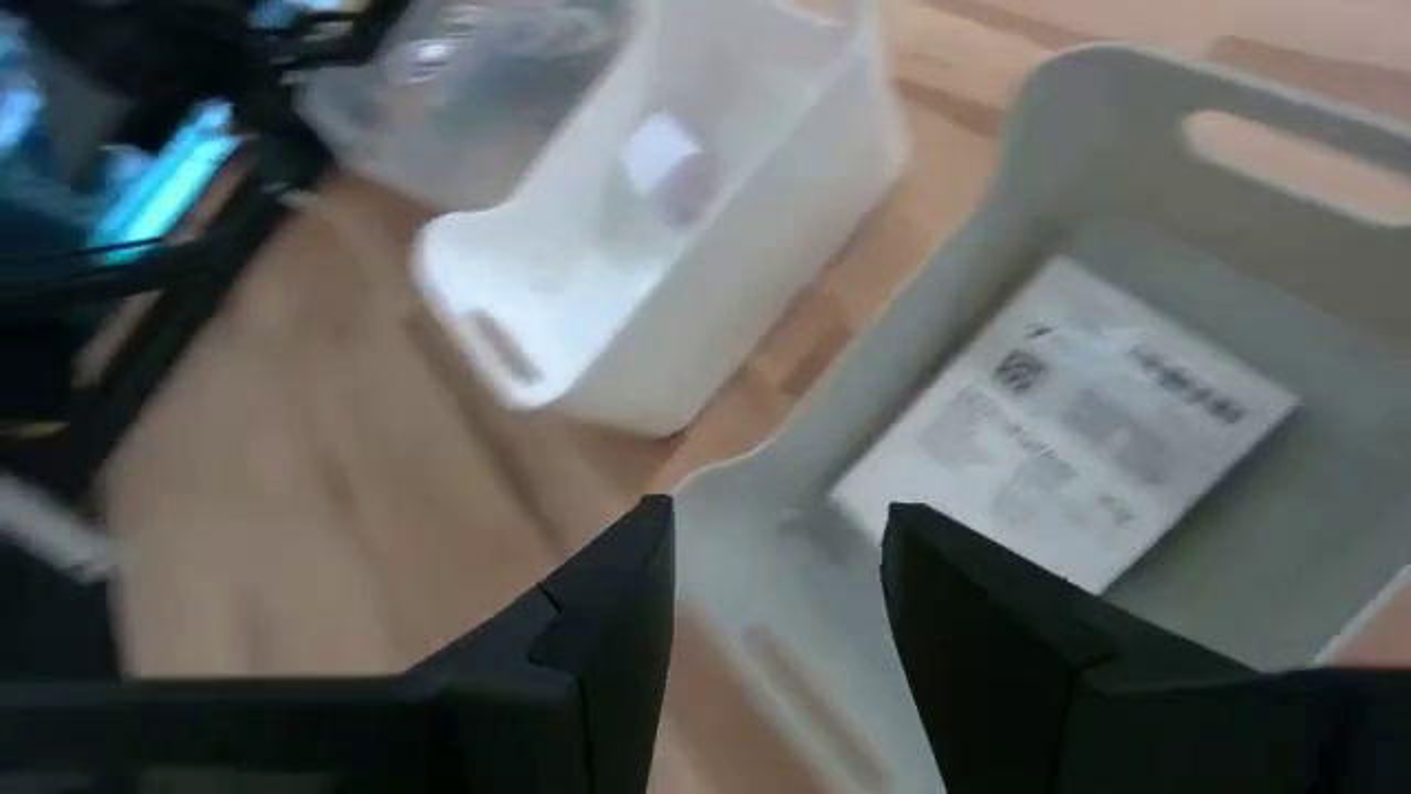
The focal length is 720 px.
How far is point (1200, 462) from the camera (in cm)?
21.0
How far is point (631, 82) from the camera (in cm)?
34.3
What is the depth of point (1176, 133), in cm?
19.7
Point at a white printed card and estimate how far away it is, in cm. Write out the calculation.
Position in the image: (1068, 431)
Endpoints: (959, 353), (1157, 542)
Apparent size = √((1157 - 959)² + (542 - 353)²) = 274 px
True size ≈ 8.5 cm
Depth = focal length × true size / apparent size = 720 × 8.5 / 274 = 22.3 cm
